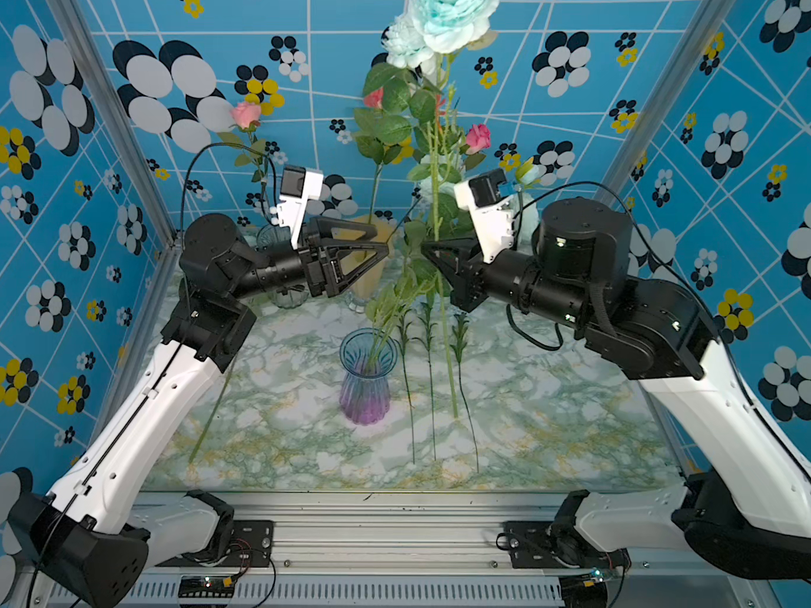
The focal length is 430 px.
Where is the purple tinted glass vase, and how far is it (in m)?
(369, 355), 0.780 m
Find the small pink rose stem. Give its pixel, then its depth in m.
(478, 137), 0.788 m
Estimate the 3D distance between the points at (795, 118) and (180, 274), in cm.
125.9
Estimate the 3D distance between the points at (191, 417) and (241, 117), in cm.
62.8
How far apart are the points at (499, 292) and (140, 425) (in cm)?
39.0
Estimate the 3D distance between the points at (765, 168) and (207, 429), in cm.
111.6
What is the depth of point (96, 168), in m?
0.933
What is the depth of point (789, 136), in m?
0.677
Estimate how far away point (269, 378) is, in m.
0.958
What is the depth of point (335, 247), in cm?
48.0
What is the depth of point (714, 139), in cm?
81.7
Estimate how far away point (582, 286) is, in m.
0.398
